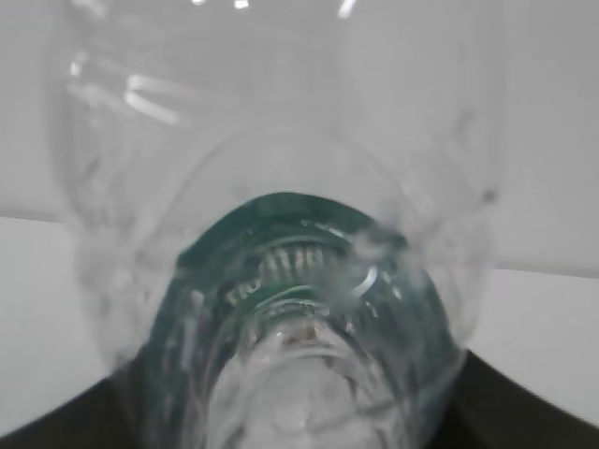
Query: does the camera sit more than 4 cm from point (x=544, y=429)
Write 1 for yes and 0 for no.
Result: 1
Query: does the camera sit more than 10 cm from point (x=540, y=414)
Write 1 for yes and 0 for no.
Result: 0
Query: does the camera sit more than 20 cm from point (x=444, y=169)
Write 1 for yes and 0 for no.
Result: 1
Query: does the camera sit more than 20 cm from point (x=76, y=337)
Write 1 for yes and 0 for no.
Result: 1
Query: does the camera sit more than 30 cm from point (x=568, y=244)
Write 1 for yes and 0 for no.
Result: 1
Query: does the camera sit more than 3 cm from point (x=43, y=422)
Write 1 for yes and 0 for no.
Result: 1
